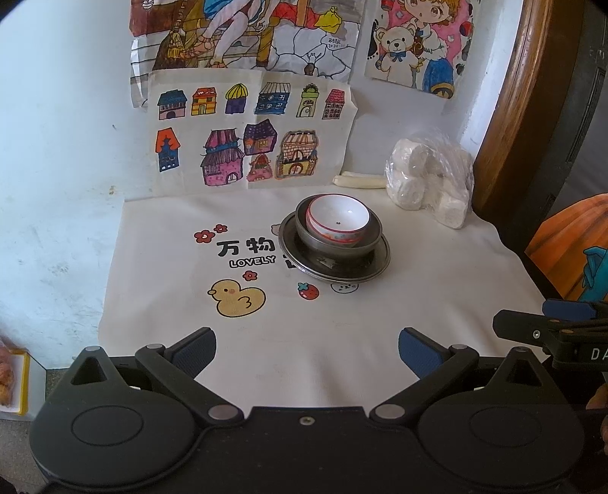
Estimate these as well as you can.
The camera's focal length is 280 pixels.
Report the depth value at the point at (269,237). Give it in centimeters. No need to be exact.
Close to 44 cm.
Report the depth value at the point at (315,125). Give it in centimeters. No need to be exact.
Close to 49 cm.
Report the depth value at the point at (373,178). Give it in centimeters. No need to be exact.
Close to 59 cm.
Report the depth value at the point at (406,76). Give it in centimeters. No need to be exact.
Close to 46 cm.
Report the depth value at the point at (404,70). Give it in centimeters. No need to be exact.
Close to 45 cm.
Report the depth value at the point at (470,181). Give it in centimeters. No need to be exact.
Close to 51 cm.
